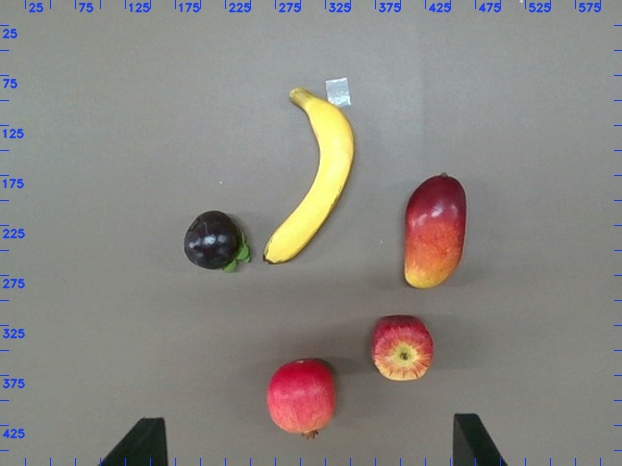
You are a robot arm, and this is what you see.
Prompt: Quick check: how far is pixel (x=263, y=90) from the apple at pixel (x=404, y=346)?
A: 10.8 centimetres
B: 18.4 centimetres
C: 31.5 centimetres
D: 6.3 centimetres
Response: C

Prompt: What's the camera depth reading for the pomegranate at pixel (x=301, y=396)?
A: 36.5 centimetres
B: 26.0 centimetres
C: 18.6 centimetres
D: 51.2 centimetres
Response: D

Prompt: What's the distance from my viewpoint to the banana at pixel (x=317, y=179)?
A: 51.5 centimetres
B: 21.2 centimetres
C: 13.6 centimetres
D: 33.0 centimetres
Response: A

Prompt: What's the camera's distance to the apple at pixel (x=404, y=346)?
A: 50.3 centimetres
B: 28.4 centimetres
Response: A

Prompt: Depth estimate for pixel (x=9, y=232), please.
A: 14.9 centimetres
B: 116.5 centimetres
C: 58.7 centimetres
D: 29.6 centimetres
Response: C

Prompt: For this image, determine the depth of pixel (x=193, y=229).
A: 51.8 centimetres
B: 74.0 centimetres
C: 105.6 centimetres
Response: A

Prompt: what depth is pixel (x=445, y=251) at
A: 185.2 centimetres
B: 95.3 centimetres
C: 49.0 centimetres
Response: C

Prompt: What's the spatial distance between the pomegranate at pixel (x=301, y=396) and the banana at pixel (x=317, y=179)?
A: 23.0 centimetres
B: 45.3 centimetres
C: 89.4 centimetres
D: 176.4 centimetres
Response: A

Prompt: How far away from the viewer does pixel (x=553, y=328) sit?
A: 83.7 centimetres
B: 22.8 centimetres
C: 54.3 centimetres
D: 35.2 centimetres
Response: C

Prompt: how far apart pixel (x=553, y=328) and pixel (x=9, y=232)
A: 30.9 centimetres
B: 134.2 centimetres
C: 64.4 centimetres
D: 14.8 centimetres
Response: C

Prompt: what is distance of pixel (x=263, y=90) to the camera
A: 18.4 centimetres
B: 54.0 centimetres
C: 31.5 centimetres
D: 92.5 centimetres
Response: B

